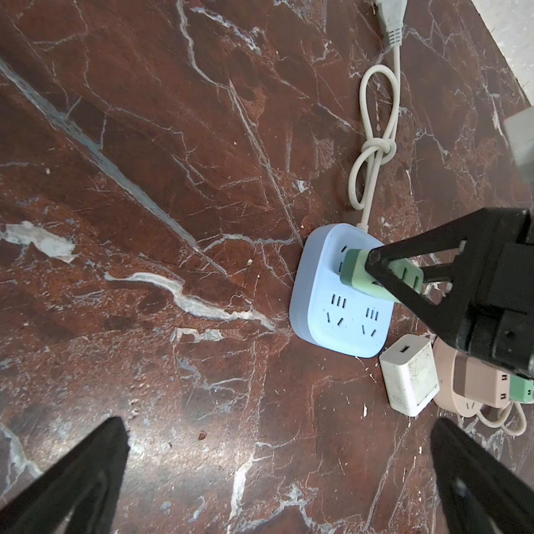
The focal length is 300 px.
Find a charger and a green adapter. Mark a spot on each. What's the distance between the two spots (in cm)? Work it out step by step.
Charger: pixel (407, 362), depth ≈ 29.4 cm
Green adapter: pixel (401, 271), depth ≈ 20.0 cm
Offset in the image plane ≈ 9.5 cm
Depth offset = 29.4 - 20.0 = 9.4 cm
Distance = √(offset in the image plane² + depth offset²) = √(9.5² + 9.4²) = 13.4 cm
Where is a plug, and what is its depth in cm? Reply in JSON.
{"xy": [481, 382], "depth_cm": 31.7}
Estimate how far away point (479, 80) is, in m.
0.430
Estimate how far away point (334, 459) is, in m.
0.284
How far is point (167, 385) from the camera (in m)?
0.201
